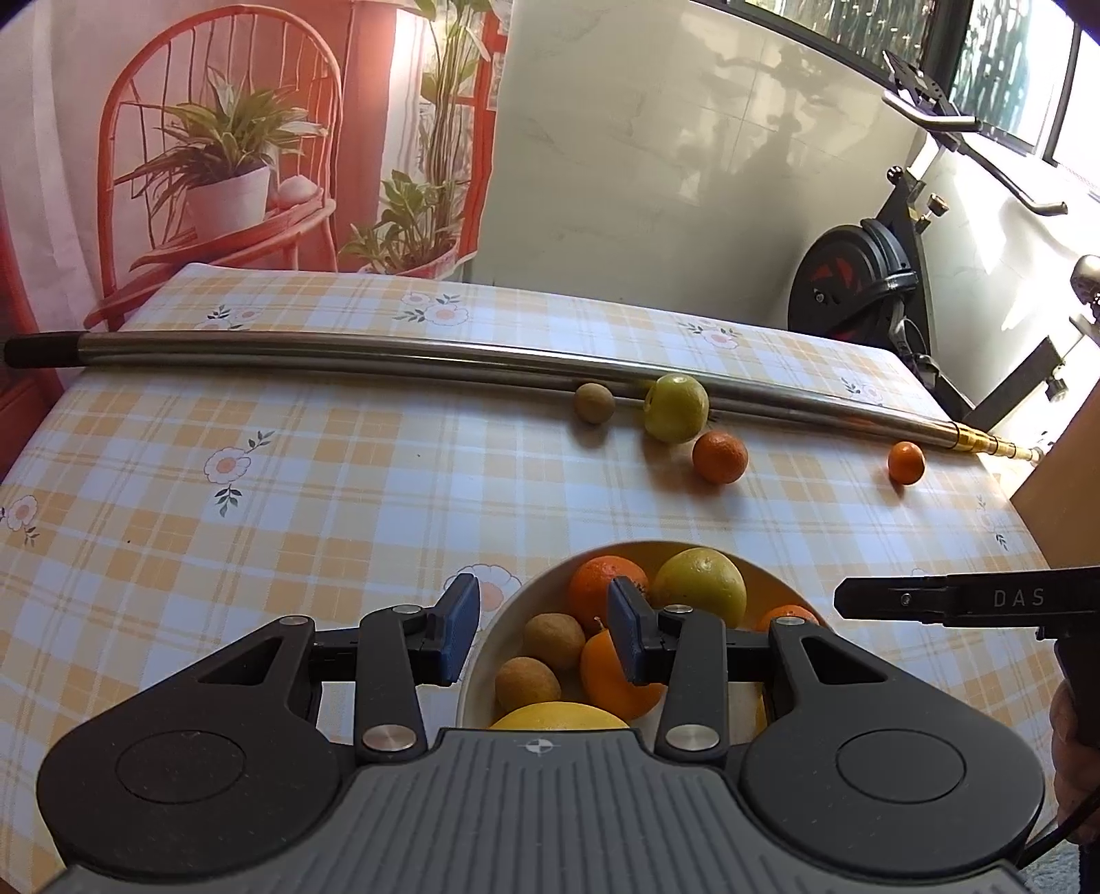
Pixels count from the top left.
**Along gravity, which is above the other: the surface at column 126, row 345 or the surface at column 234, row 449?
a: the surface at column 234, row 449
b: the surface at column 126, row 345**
b: the surface at column 126, row 345

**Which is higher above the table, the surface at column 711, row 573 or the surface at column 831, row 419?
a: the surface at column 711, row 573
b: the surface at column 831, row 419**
a: the surface at column 711, row 573

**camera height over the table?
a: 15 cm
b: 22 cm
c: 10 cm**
b: 22 cm

